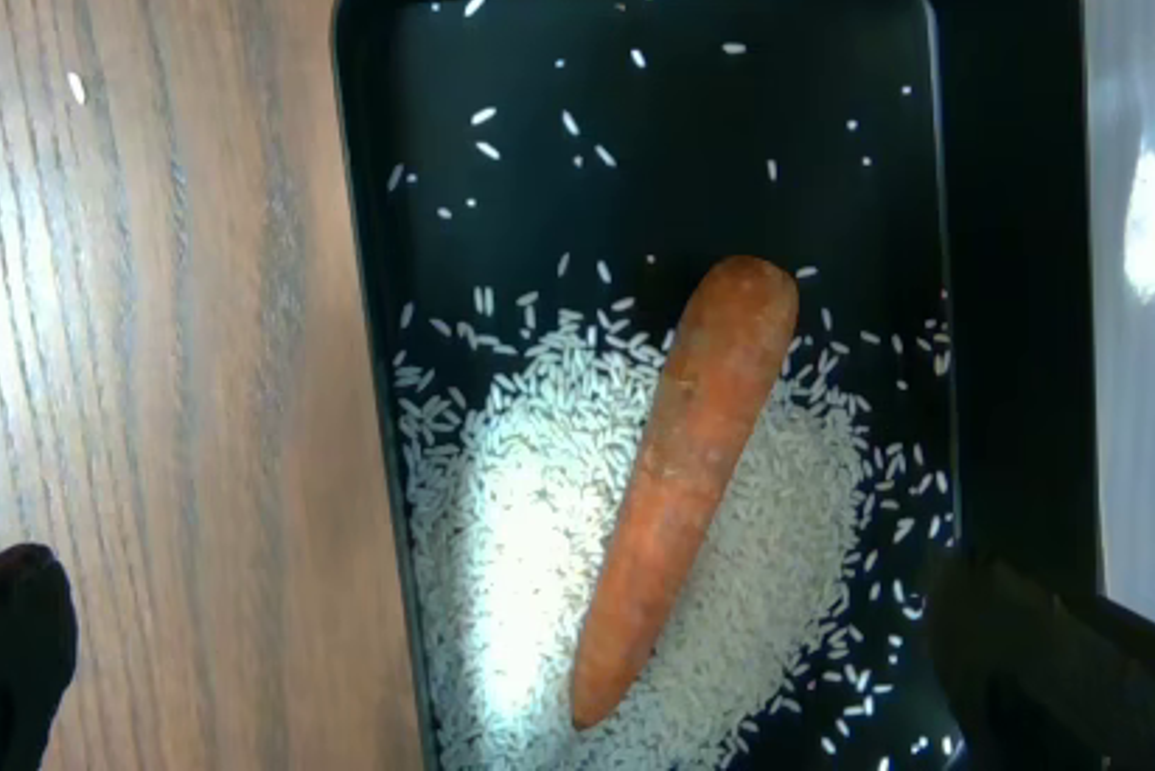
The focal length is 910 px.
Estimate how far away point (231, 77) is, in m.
0.22
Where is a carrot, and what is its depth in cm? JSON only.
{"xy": [730, 346], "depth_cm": 22.2}
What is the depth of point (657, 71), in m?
0.24
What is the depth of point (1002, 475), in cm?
26.4
